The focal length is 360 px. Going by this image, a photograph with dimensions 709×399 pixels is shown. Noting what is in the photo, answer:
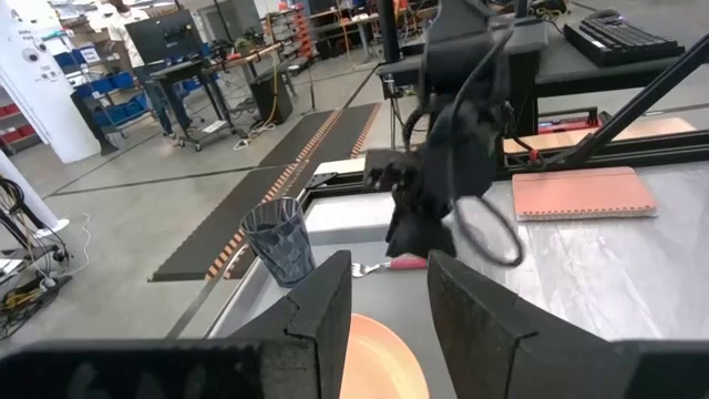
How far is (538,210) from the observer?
576 mm

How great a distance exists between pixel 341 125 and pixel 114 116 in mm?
3411

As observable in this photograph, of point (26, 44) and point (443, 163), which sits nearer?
point (443, 163)

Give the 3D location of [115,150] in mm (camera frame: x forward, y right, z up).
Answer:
(5040, -3429, 746)

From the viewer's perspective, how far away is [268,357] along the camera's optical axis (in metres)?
0.036

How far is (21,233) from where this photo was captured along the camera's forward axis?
8.623ft

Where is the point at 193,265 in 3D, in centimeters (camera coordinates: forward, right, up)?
(216.5, -99.6, -37.9)

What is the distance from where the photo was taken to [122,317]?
195.4 cm

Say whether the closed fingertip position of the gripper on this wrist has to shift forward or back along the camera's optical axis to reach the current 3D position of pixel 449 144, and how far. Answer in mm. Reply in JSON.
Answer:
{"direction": "forward", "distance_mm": 203}

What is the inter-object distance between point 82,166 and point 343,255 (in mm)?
5927

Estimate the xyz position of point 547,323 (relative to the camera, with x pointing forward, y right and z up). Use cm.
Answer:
(6.3, 3.4, -2.1)

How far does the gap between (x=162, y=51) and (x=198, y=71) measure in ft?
1.284

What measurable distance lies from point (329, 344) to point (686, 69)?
2.967ft

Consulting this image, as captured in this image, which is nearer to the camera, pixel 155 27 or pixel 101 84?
pixel 155 27

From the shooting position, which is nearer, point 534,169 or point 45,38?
point 534,169

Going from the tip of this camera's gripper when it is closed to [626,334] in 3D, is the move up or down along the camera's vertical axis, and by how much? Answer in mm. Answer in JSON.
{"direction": "down", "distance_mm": 123}

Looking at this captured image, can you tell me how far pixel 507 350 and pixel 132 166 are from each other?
5.085 meters

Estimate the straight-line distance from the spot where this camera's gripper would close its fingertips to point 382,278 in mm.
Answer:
449

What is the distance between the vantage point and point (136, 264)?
93.88 inches

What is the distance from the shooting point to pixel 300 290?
0.251ft

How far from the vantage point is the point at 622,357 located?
38 millimetres

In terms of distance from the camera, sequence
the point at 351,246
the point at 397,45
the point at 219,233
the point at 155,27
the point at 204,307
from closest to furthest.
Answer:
the point at 351,246 < the point at 397,45 < the point at 204,307 < the point at 219,233 < the point at 155,27

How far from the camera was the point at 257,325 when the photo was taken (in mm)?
62

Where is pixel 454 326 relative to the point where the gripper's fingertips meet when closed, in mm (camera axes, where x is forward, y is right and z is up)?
(-27, 12, -10)

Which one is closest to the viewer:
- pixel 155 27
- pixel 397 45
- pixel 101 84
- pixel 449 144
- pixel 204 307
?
pixel 449 144

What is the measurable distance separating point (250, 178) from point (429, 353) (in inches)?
113.79

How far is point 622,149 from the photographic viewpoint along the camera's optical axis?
2.188 ft
